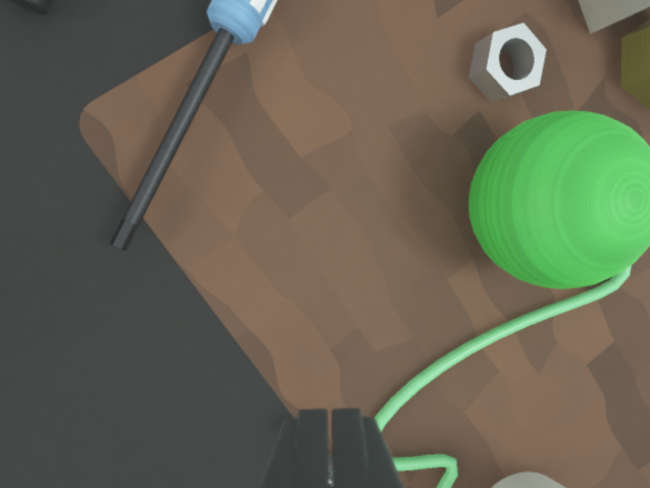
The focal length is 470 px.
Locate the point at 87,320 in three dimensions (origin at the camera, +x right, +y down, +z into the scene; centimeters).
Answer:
(-8.7, 2.8, 17.2)

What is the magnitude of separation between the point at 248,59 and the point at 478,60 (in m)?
0.095

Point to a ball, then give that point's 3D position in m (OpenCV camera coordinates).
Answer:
(567, 199), at (0.077, -0.014, 0.149)

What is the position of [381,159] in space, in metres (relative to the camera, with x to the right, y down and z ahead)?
(0.024, -0.035, 0.196)

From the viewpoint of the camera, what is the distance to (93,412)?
0.175m

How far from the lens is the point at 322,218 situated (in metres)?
0.191

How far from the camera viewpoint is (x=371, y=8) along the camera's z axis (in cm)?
19.0

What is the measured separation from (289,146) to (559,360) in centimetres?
16.4

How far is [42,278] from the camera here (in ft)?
0.551

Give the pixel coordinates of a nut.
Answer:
(521, 59)

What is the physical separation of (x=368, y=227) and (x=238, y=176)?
57mm

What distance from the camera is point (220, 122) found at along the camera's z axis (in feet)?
0.587

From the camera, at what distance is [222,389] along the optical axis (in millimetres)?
186

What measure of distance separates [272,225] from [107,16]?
0.094 m

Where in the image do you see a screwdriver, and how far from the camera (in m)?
[231, 25], 0.162 m

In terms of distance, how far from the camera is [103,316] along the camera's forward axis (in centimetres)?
17.4

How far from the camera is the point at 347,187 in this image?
0.633ft
